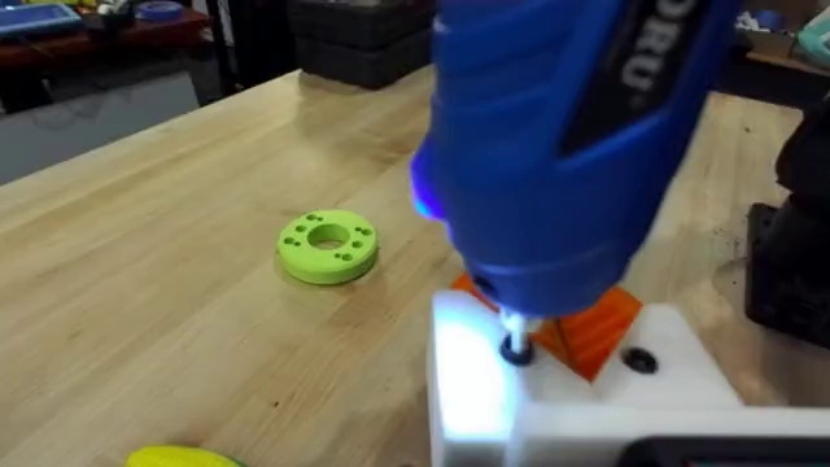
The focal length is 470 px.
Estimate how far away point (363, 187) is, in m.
0.538
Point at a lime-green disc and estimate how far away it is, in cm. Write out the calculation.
Position in the image: (327, 241)
Opposite edges: (276, 247), (376, 247)
Size in the image = 376 - 276 = 100 px
Real size ≈ 8.8 cm
Distance = focal length · real size / size in the image = 470 · 8.8 / 100 = 41.4 cm
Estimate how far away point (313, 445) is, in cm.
29.7
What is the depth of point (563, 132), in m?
0.096
